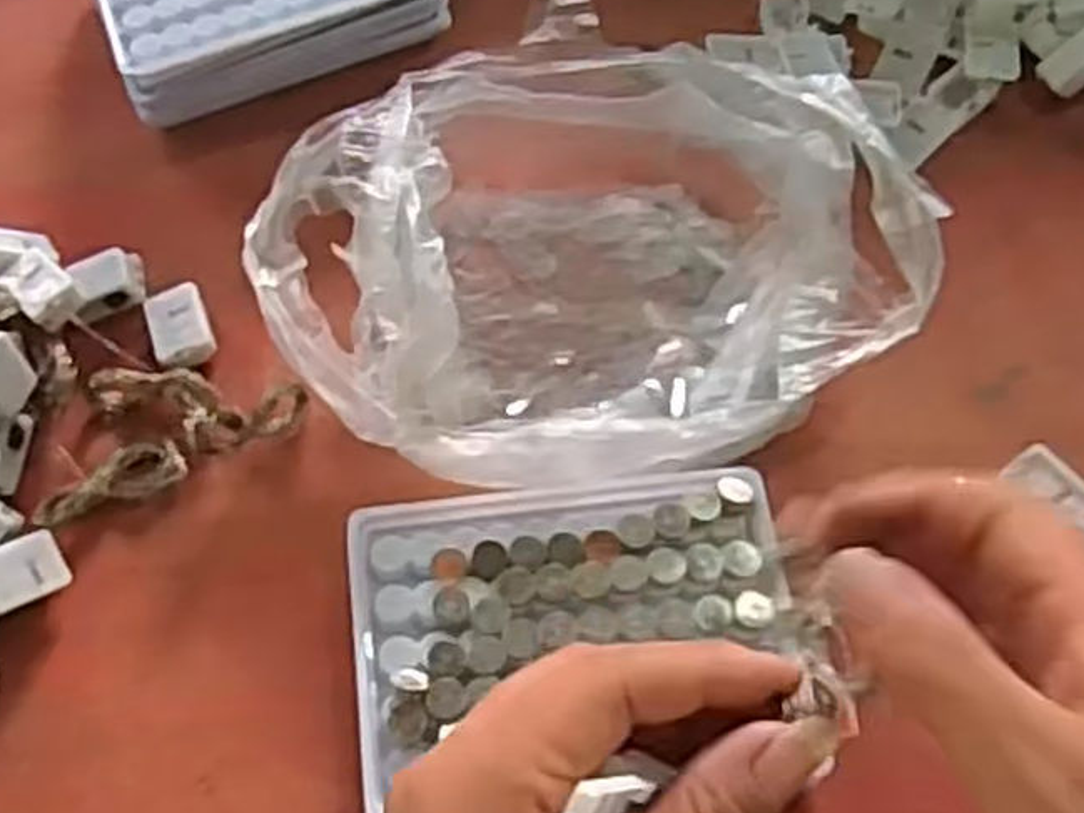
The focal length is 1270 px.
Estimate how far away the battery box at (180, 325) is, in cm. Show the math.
Edges: (168, 289), (193, 368)
True size ≈ 2.9 cm
Apparent size = √((193 - 168)² + (368 - 289)²) = 83 px
Depth = focal length · true size / apparent size = 1270 · 2.9 / 83 = 44.4 cm
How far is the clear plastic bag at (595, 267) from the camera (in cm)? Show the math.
Edges: (244, 263), (946, 263)
True size ≈ 23.7 cm
Apparent size = 946 - 244 = 702 px
Depth = focal length · true size / apparent size = 1270 · 23.7 / 702 = 42.9 cm
